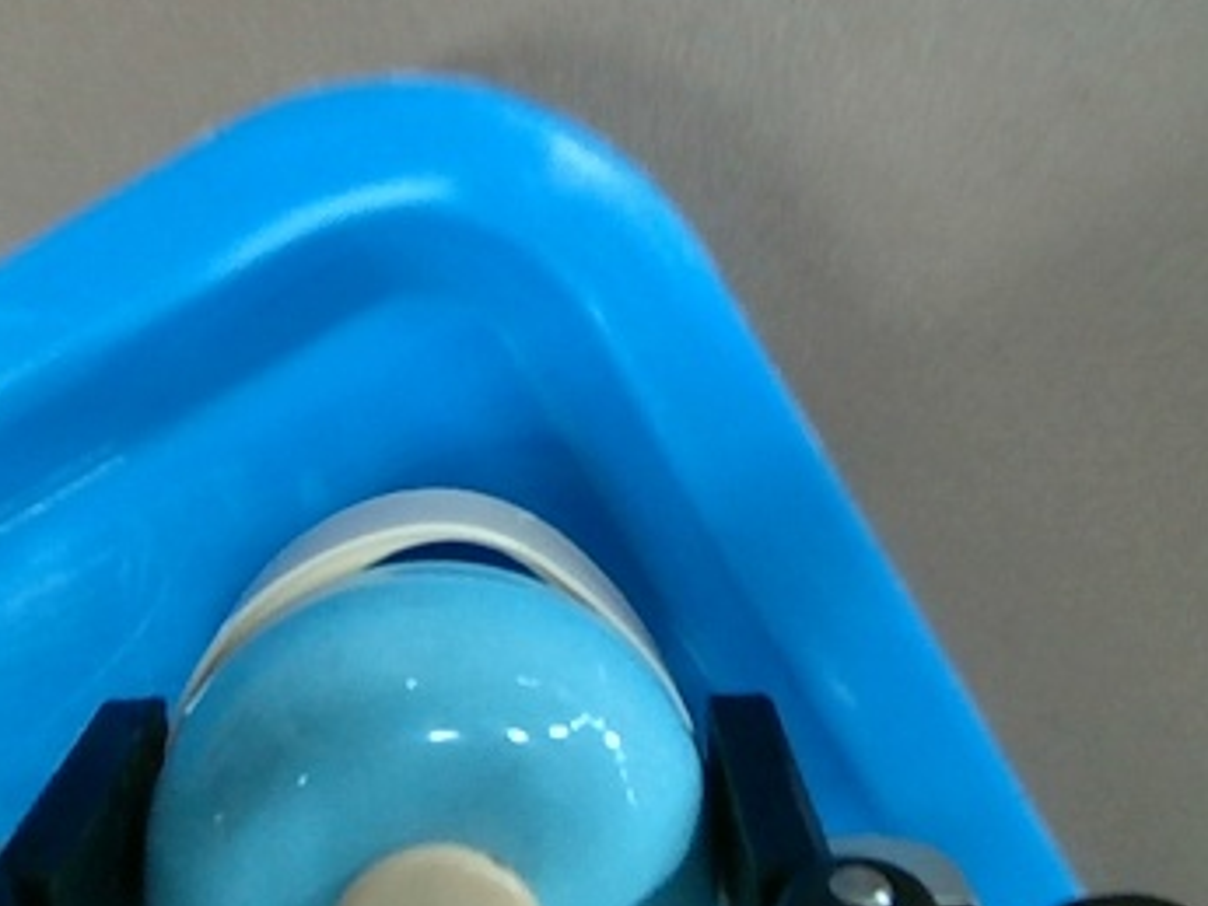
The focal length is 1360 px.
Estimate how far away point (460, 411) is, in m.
0.171
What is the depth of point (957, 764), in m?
0.139
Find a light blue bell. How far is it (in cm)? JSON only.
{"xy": [425, 816], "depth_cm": 12.2}
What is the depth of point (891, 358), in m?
0.171
